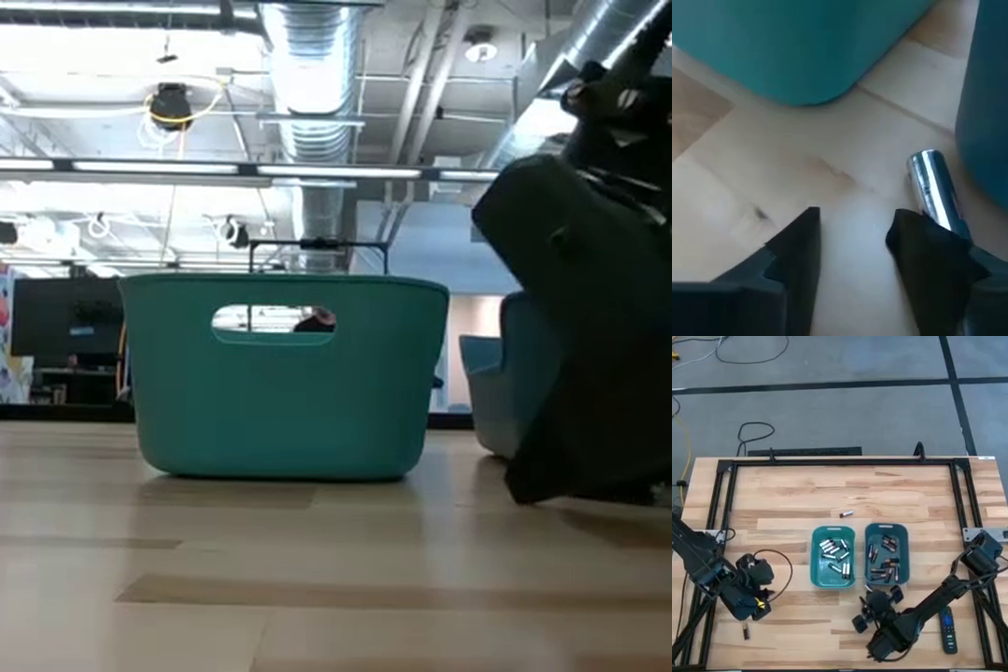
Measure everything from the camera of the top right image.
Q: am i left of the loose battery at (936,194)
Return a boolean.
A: True
